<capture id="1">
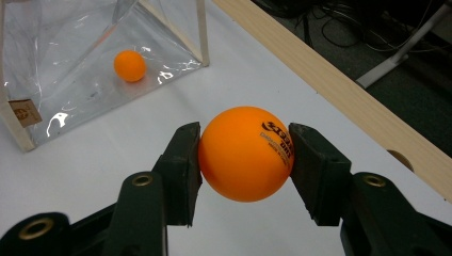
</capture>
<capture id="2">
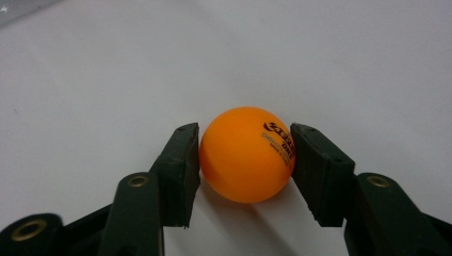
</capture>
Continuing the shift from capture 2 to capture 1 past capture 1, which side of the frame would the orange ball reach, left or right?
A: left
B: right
A

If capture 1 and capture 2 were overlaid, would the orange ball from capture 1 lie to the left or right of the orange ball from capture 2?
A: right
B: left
B

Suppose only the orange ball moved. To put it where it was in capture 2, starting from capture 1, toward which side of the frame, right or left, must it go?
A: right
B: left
A

